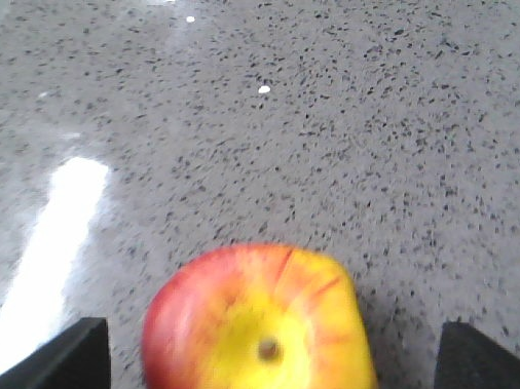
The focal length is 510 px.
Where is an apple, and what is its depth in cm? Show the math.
Pixel: (261, 377)
Edge pixels: (147, 387), (367, 343)
Size in the image = √((367 - 147)² + (387 - 343)²) = 224 px
Real size ≈ 6.0 cm
Distance from the camera = focal length × real size / size in the image = 510 × 6.0 / 224 = 13.7 cm
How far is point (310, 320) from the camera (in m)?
0.14
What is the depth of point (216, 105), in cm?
23.0
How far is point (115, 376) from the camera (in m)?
0.20
